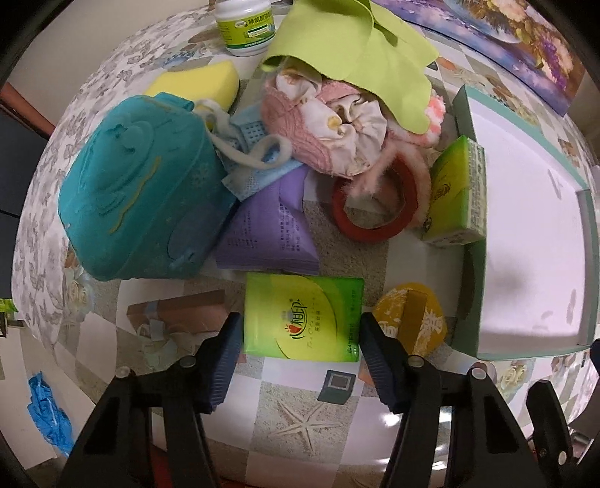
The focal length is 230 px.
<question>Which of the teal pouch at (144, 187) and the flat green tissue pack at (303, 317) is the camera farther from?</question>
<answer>the flat green tissue pack</answer>
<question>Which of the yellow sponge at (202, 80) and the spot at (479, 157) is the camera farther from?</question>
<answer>the yellow sponge at (202, 80)</answer>
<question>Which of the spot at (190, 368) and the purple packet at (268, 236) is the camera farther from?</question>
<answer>the purple packet at (268, 236)</answer>
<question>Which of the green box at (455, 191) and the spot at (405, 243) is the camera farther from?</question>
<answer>the spot at (405, 243)</answer>
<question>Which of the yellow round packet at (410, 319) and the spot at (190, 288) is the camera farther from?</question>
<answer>the spot at (190, 288)</answer>
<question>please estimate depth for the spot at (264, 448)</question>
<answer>around 12 centimetres</answer>
